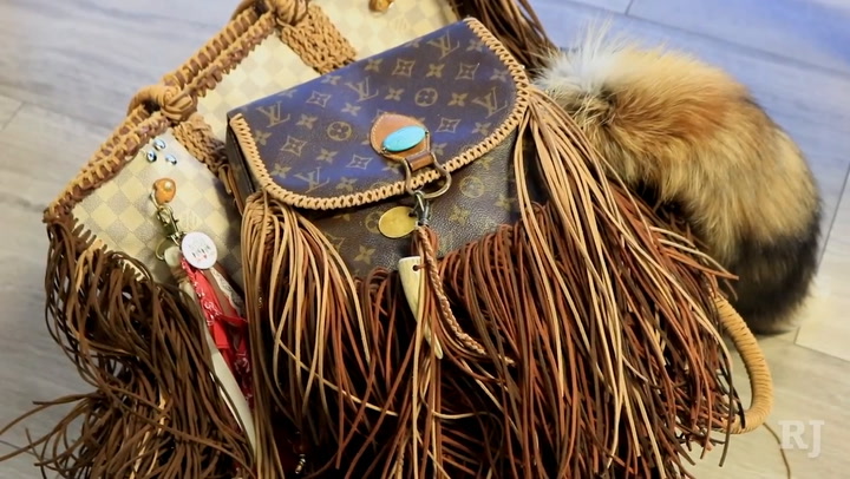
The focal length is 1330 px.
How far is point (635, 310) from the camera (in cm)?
96.7
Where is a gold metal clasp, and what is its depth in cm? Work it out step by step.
Location: (165, 215)
Endpoints: (163, 178), (164, 258)
Span in the image = sqrt((164 - 163)^2 + (258 - 178)^2) = 80 px
Physical span: about 6.1 cm
Distance from the camera = focal length * physical span / span in the image = 1330 * 6.1 / 80 = 101.4 cm
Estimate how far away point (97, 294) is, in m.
0.994
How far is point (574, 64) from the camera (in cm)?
106.7
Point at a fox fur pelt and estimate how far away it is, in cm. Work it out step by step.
Location: (701, 162)
Endpoints: (583, 37), (810, 284)
Span in the image = sqrt((810 - 583)^2 + (284 - 37)^2) = 335 px
Physical span: about 26.4 cm
Distance from the camera = focal length * physical span / span in the image = 1330 * 26.4 / 335 = 104.8 cm
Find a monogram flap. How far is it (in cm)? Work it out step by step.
Location: (381, 122)
Endpoints: (235, 169), (523, 74)
Span in the image = sqrt((523 - 235)^2 + (169 - 74)^2) = 303 px
Physical span: about 23.0 cm
Distance from the camera = focal length * physical span / span in the image = 1330 * 23.0 / 303 = 101.0 cm
